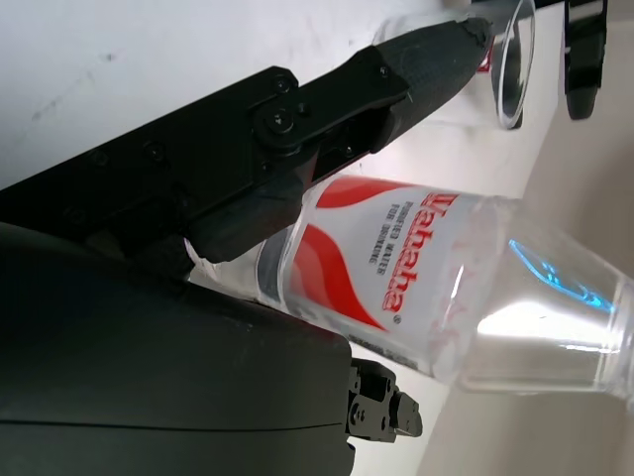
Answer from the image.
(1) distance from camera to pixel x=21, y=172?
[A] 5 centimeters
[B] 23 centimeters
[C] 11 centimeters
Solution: C
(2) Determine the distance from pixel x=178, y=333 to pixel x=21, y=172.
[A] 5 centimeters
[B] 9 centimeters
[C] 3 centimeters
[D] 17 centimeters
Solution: B
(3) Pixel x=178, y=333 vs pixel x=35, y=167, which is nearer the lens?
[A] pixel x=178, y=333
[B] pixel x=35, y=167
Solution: A
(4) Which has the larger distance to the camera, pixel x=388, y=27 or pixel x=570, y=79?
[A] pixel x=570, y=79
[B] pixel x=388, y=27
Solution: A
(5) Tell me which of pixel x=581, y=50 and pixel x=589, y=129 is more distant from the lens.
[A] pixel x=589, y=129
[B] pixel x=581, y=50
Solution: A
